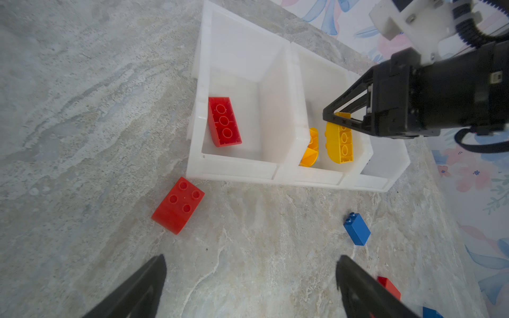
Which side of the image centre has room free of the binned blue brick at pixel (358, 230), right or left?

left

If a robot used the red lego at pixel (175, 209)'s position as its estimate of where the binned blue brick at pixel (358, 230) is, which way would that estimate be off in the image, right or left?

left

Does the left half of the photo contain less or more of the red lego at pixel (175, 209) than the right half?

more

